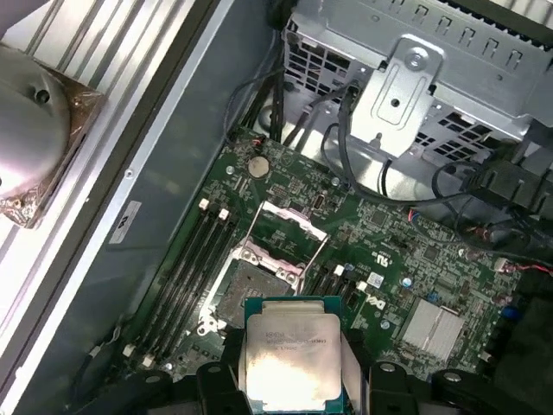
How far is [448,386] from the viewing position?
0.335 feet

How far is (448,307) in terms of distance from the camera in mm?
311

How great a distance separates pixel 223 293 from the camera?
318 millimetres

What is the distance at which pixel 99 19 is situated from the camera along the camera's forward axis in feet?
1.21

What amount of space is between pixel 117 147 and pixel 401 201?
0.24 metres

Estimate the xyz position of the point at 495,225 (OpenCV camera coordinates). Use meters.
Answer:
(0.199, 0.012, 0.305)

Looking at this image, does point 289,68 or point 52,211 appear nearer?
point 289,68

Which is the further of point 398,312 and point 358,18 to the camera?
point 398,312

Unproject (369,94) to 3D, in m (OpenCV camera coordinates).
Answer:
(0.069, -0.085, 0.248)

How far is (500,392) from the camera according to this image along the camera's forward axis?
9.8 cm

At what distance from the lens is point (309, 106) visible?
0.34 m

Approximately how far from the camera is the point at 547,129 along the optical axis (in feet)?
0.79

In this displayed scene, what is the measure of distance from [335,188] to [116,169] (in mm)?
204

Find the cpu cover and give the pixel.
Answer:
(294,219)

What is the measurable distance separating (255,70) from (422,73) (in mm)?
146

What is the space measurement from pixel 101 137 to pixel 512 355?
1.421ft

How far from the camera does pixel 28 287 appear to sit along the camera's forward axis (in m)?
0.35
